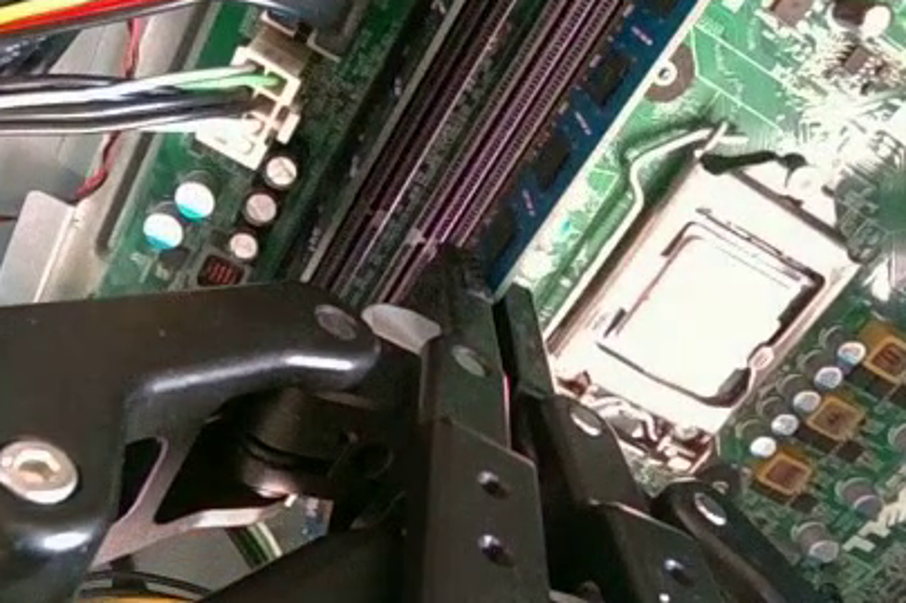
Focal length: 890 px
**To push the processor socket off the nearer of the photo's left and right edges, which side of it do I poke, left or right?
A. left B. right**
A.

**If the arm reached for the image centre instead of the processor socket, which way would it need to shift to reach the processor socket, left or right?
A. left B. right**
B.

